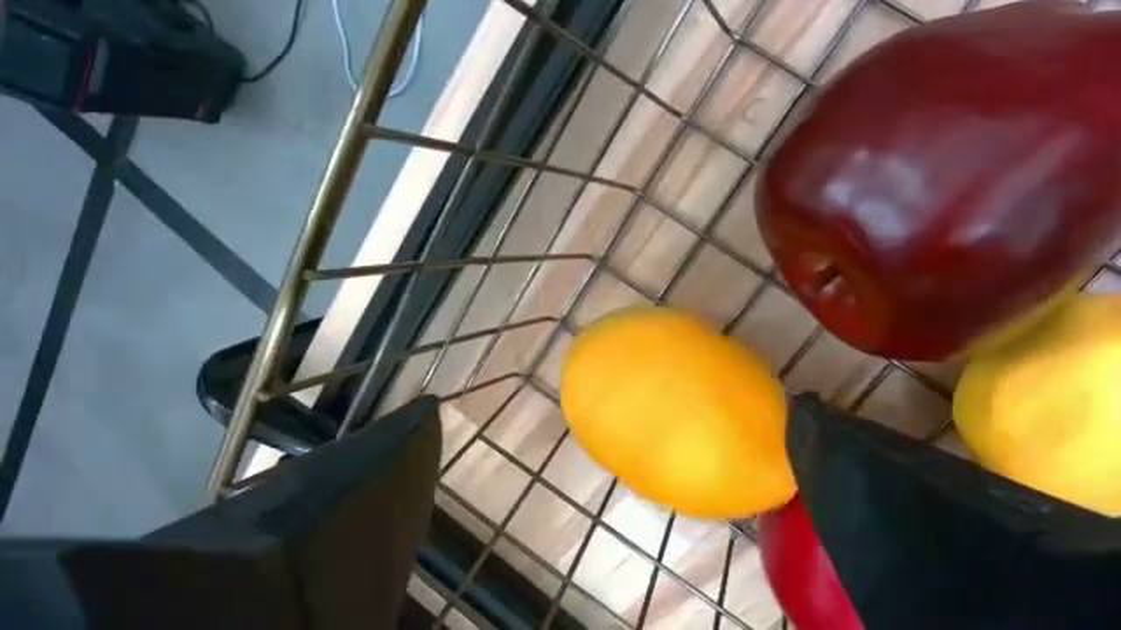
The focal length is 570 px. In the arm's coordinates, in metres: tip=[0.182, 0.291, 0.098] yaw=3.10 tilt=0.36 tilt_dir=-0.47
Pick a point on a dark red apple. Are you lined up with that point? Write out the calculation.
Dark red apple: at (946, 175)
Going straight down, the gripper lands at: (667, 348)
Gap right in the image ≈ 0.058 m
Gap up in the image ≈ 0.046 m
Image right, in the arm's axes = (cos(yaw), sin(yaw)) = (cos(3.10), sin(3.10)) = (-0.999, 0.042)
Image up, in the arm's axes = (-sin(yaw), cos(yaw)) = (-0.042, -0.999)
Move = gap right * image right + gap up * image up = 0.058 * (-0.999, 0.042) + 0.046 * (-0.042, -0.999) = (-0.060, -0.044) m
New position = tip + move = (0.182, 0.291) + (-0.060, -0.044) = (0.122, 0.247) m
Distance to move = sqrt((-0.060)^2 + (-0.044)^2) = 0.074 m
Lined up (within 0.02 m)? 0.074 >= 0.02, so no
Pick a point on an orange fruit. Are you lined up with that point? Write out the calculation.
Orange fruit: at (675, 412)
Going straight down, the gripper lands at: (667, 348)
Gap right in the image ≈ 0.004 m
Gap up in the image ≈ -0.017 m
Image right, in the arm's axes = (cos(yaw), sin(yaw)) = (cos(3.10), sin(3.10)) = (-0.999, 0.042)
Image up, in the arm's axes = (-sin(yaw), cos(yaw)) = (-0.042, -0.999)
Move = gap right * image right + gap up * image up = 0.004 * (-0.999, 0.042) + (-0.017) * (-0.042, -0.999) = (-0.003, 0.017) m
New position = tip + move = (0.182, 0.291) + (-0.003, 0.017) = (0.179, 0.308) m
Distance to move = sqrt((-0.003)^2 + 0.017^2) = 0.017 m
Lined up (within 0.02 m)? 0.017 < 0.02, so yes
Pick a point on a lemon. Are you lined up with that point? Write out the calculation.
Lemon: at (1051, 412)
Going straight down, the gripper lands at: (667, 348)
Gap right in the image ≈ 0.095 m
Gap up in the image ≈ -0.010 m
Image right, in the arm's axes = (cos(yaw), sin(yaw)) = (cos(3.10), sin(3.10)) = (-0.999, 0.042)
Image up, in the arm's axes = (-sin(yaw), cos(yaw)) = (-0.042, -0.999)
Move = gap right * image right + gap up * image up = 0.095 * (-0.999, 0.042) + (-0.010) * (-0.042, -0.999) = (-0.094, 0.014) m
New position = tip + move = (0.182, 0.291) + (-0.094, 0.014) = (0.088, 0.305) m
Distance to move = sqrt((-0.094)^2 + 0.014^2) = 0.095 m
Lined up (within 0.02 m)? 0.095 >= 0.02, so no
